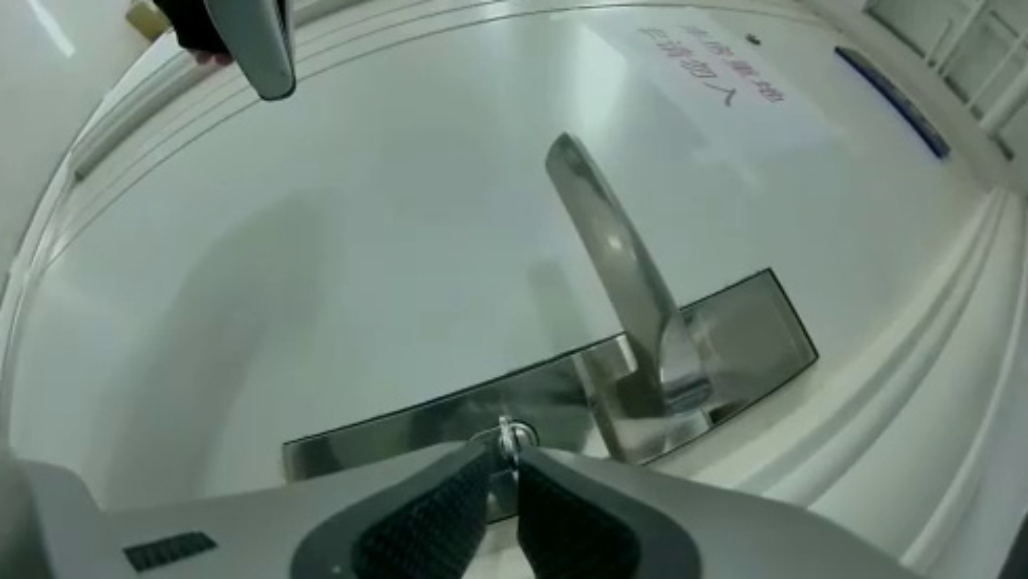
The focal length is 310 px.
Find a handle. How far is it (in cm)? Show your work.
Position in the image: (653, 324)
Opposite edges: (602, 283), (652, 260)
Size in the image = sqrt((652 - 602)^2 + (283 - 260)^2) = 55 px
True size ≈ 2.2 cm
Depth = focal length * true size / size in the image = 310 * 2.2 / 55 = 12.4 cm
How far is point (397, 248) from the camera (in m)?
0.21
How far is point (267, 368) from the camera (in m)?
0.18
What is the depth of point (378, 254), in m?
0.21
